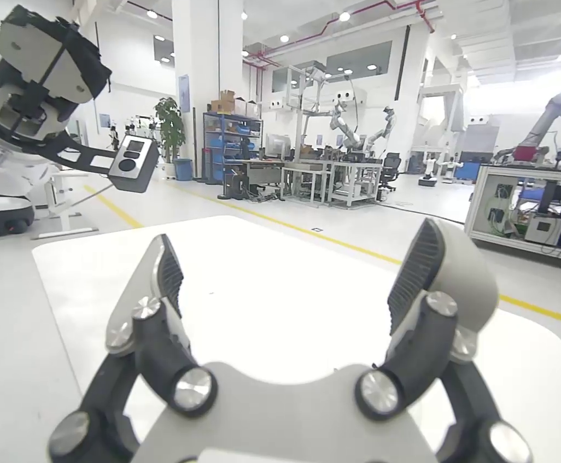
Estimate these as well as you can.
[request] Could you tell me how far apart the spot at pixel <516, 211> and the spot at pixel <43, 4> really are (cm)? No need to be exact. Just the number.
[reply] 930
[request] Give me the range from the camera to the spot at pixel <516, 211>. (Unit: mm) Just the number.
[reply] 2614
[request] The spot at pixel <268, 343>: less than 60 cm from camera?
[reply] Yep
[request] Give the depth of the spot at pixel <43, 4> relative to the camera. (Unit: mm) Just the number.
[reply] 5070
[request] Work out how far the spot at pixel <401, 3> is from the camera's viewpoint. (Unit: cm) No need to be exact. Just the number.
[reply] 475
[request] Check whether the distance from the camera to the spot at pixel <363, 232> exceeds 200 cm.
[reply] Yep
